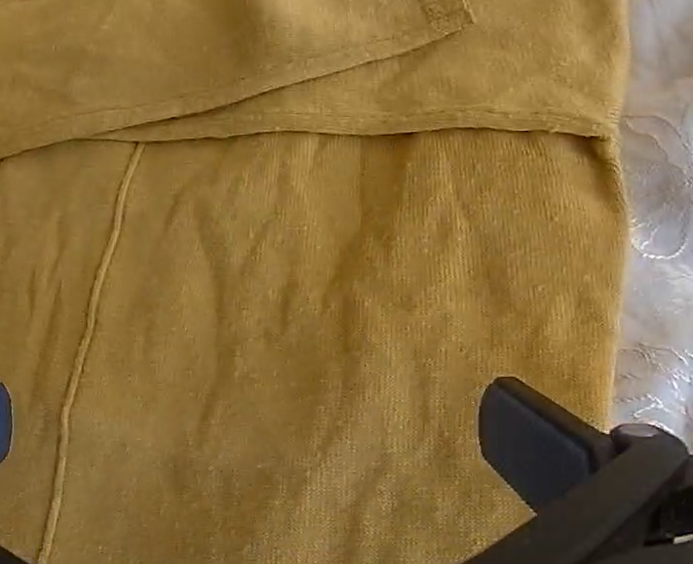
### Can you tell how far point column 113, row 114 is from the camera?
31.2 cm

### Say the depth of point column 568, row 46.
25.3 cm

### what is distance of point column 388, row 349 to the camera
22.4 cm

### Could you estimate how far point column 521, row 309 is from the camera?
21.7 cm

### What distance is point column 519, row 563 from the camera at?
6.7 cm

